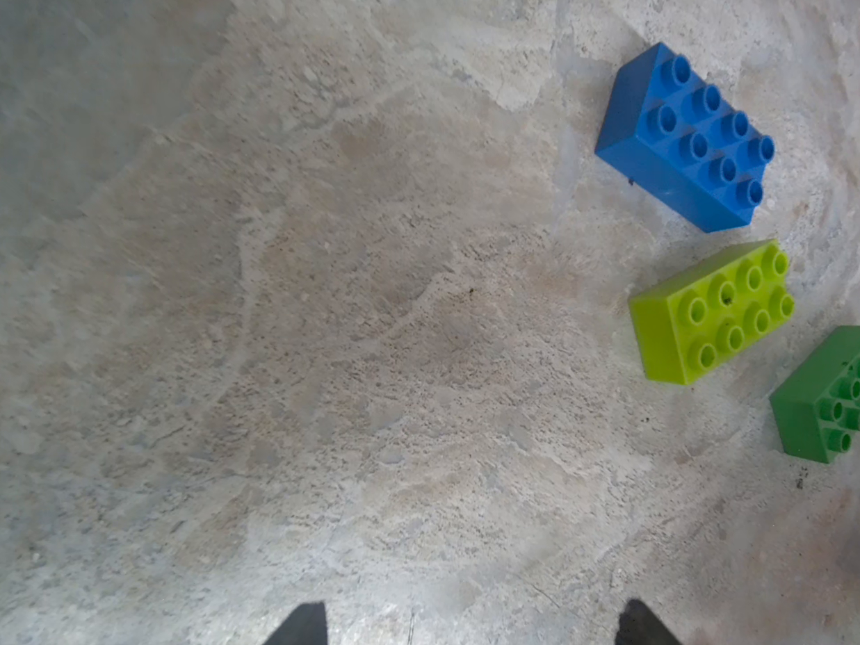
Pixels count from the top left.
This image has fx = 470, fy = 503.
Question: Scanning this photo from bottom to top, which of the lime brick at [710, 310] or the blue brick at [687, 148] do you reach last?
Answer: The blue brick

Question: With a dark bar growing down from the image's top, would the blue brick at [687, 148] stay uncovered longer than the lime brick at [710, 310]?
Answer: No

